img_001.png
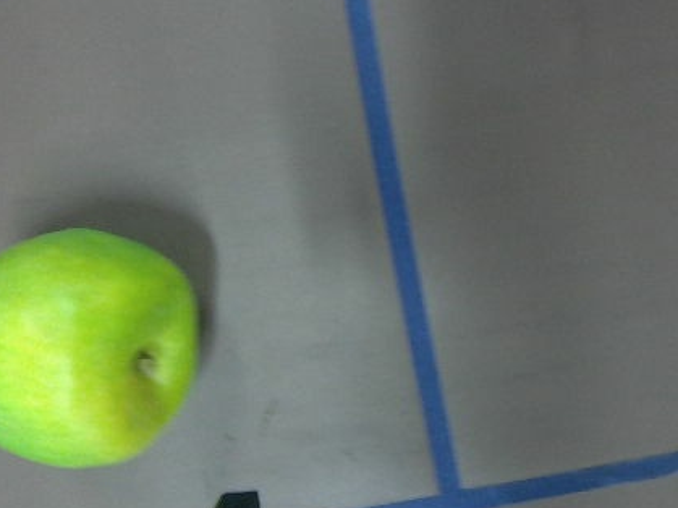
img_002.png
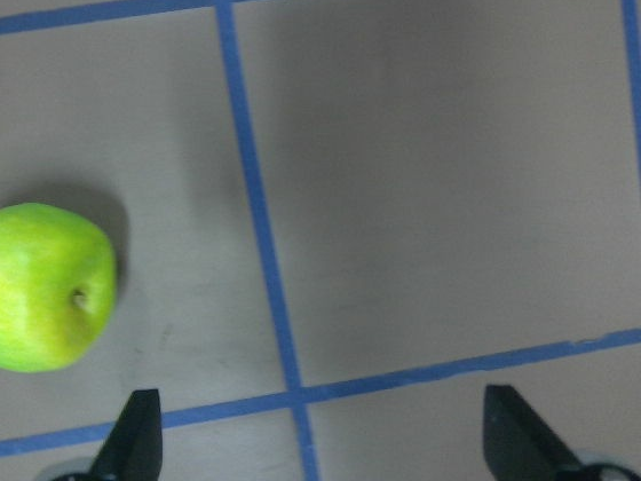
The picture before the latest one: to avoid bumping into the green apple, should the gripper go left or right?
Right.
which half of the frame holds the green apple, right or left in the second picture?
Left.
